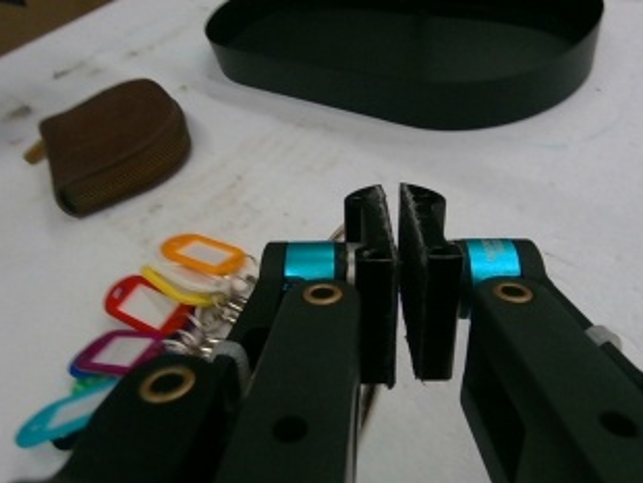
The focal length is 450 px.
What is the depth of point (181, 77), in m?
0.370
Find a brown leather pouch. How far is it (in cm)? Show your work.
Position in the image: (117, 139)
Edge pixels: (50, 171), (183, 116)
Size in the image = √((183 − 50)² + (171 − 116)²) = 144 px
Real size ≈ 8.1 cm
Depth = focal length × real size / size in the image = 450 × 8.1 / 144 = 25.3 cm
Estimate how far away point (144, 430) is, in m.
0.051
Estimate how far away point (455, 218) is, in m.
0.208
